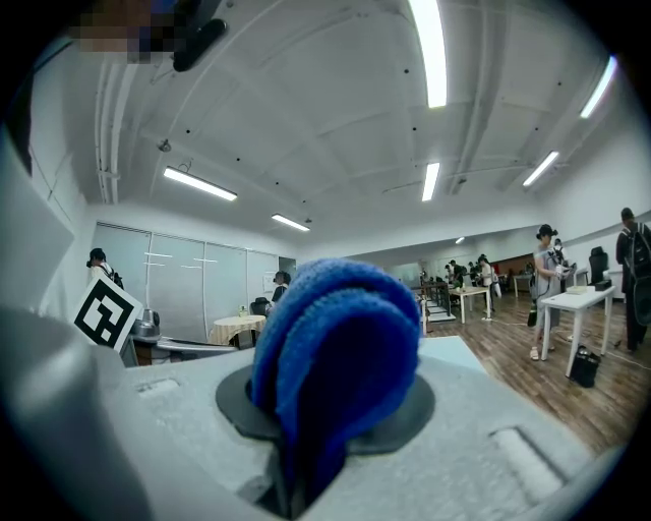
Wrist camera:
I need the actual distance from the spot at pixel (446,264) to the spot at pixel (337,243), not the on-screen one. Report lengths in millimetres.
About 3850 millimetres, straight-line.
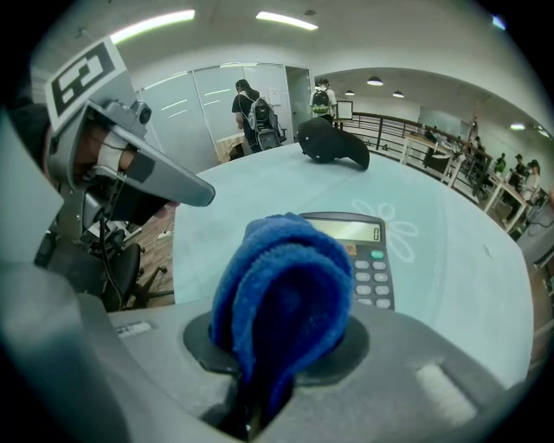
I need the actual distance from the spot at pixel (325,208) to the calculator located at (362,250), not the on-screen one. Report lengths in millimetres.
About 121 millimetres, straight-line.
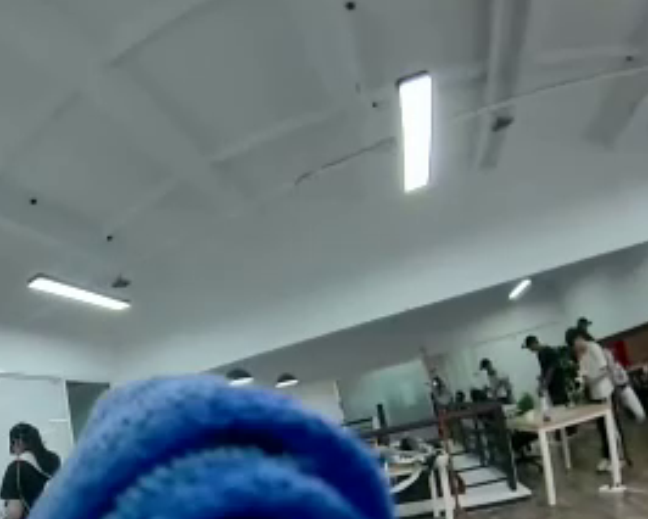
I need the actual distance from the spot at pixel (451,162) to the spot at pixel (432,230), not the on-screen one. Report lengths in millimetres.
About 779 millimetres, straight-line.
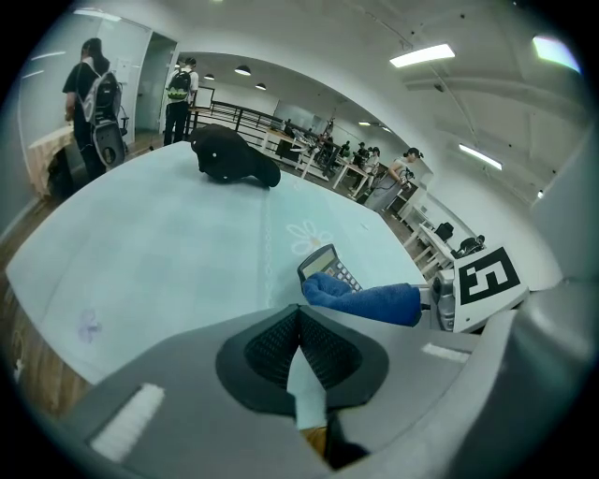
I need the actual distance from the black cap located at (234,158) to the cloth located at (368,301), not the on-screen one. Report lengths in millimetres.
About 383 millimetres, straight-line.
